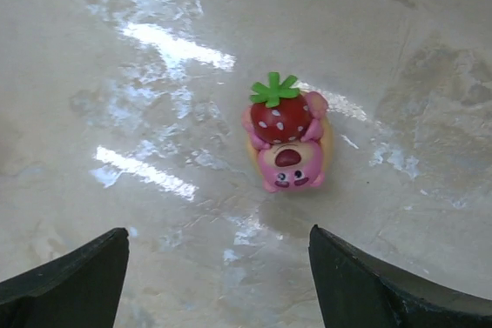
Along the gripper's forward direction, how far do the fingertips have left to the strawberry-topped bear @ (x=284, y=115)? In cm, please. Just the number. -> 5.8
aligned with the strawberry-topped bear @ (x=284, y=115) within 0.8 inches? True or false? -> false
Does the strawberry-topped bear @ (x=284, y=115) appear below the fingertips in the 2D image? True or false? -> false
